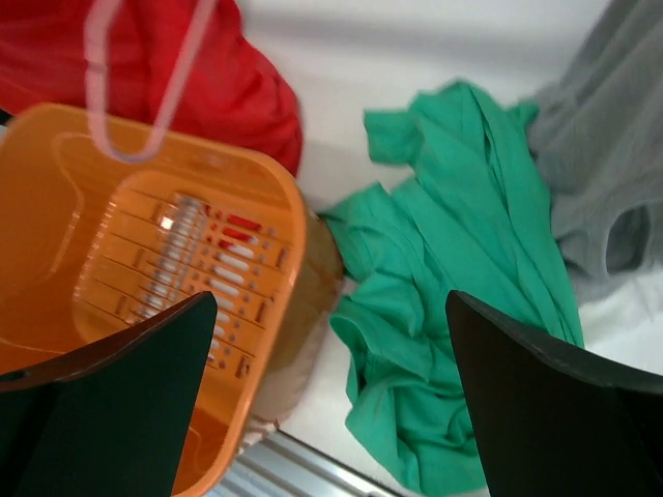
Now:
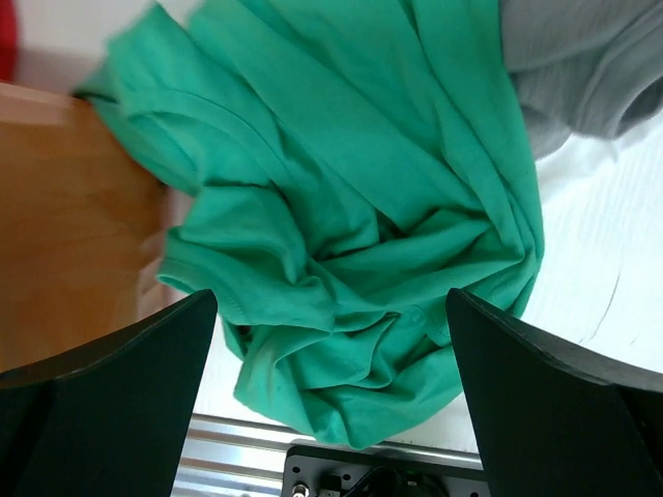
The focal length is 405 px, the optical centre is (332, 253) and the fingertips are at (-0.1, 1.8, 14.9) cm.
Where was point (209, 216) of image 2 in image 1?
[372, 289]
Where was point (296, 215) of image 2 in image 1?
[423, 301]
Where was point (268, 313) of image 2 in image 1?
[392, 350]
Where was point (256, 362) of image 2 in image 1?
[372, 389]
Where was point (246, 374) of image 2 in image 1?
[362, 398]
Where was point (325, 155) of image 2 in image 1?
[448, 269]
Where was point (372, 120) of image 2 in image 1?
[479, 255]
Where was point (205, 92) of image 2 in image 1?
[392, 222]
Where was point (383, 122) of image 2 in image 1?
[485, 257]
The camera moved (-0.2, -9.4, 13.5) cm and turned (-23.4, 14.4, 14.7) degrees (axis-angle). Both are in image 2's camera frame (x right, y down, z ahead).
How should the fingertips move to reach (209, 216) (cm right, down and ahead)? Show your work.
Match in image 1: (372, 289)
Lens distortion: small
Without the rotation = (372, 289) rotated by (23.4, -14.4, -14.7) degrees = (255, 121)
Parallax in y = 121 − 216 = -95 px
Pixels from centre = 121 − 253 = -132 px
Depth = (focal length × move down − pixels from centre × move ahead) ÷ parallax = (405 × (-9.4) − (-132) × 13.5) ÷ (-95) = (-3807 − (-1782)) ÷ (-95) = -2025 ÷ (-95) = 21.3 cm
Right of the camera = (x − centre x) × depth ÷ focal length = (209 − 332) × 21.3 ÷ 405 = -6.5 cm
Down from the camera = (y − centre y) × depth ÷ focal length = (216 − 253) × 21.3 ÷ 405 = -1.9 cm
Offset = (right, down, depth) − fingertips = (-6.5, -1.9, 21.3) − (-0.1, 1.8, 14.9) = (-6.4, -3.7, 6.4) cm
Between the fingers? no
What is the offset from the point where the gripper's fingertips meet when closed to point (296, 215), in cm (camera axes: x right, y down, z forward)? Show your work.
Match in image 1: (423, 301)
Lens distortion: small
Without the rotation = (423, 301) rotated by (23.4, -14.4, -14.7) degrees = (309, 122)
Parallax in y = 122 − 215 = -93 px
Pixels from centre = 122 − 253 = -131 px
Depth = (focal length × move down − pixels from centre × move ahead) ÷ parallax = (405 × (-9.4) − (-131) × 13.5) ÷ (-93) = (-3807 − (-1768.5)) ÷ (-93) = -2038.5 ÷ (-93) = 21.9 cm
Right of the camera = (x − centre x) × depth ÷ focal length = (296 − 332) × 21.9 ÷ 405 = -1.9 cm
Down from the camera = (y − centre y) × depth ÷ focal length = (215 − 253) × 21.9 ÷ 405 = -2.1 cm
Offset = (right, down, depth) − fingertips = (-1.9, -2.1, 21.9) − (-0.1, 1.8, 14.9) = (-1.8, -3.9, 7.0) cm
Between the fingers? no
